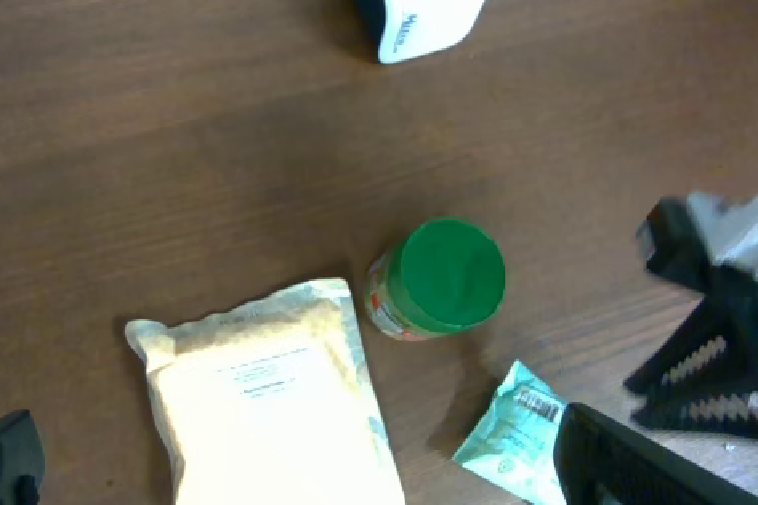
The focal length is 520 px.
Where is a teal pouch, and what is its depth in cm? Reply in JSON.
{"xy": [505, 452], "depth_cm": 32.6}
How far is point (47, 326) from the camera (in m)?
0.337
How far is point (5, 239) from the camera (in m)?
0.348
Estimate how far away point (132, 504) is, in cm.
31.7
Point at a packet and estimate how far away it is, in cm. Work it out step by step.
Position in the image: (263, 398)
Endpoints: (171, 453), (377, 406)
Size in pixels = sqrt((377 - 171)**2 + (453 - 406)**2) = 211 px
Real size ~ 13.3 cm
Depth = focal length * real size / size in pixels = 520 * 13.3 / 211 = 32.8 cm
